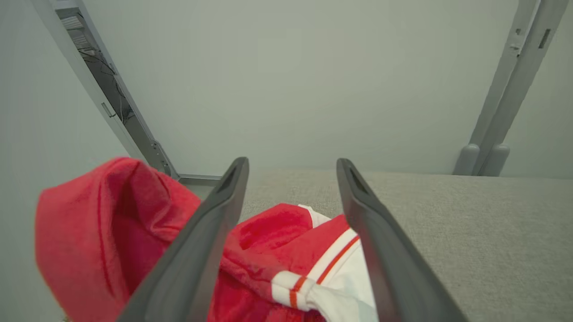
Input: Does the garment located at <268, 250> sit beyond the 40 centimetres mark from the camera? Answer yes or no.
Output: no
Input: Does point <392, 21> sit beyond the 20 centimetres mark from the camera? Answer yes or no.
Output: yes
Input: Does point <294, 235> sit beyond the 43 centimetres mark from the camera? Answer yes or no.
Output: no
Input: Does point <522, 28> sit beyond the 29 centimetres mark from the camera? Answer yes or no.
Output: yes
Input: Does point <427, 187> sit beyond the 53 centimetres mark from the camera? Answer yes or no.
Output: no
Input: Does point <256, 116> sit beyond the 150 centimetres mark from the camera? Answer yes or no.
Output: no
